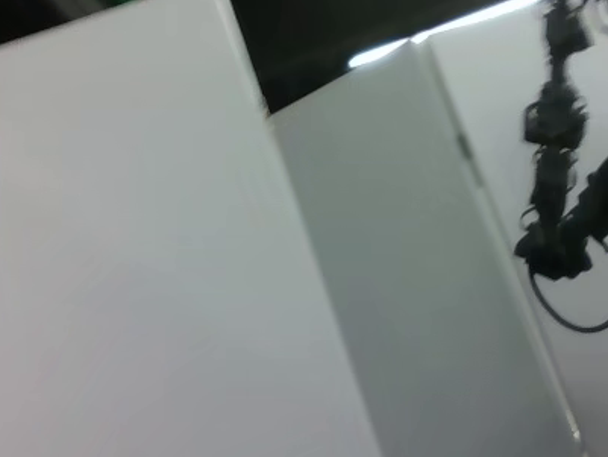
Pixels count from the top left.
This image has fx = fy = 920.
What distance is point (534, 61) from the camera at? I'd say 53.7 inches.
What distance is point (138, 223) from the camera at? I'd say 36.0 inches.
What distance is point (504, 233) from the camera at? I'd say 51.8 inches.
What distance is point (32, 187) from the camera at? I'd say 36.5 inches.
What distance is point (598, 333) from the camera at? I'd say 48.6 inches.
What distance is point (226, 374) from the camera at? I'd say 34.6 inches.
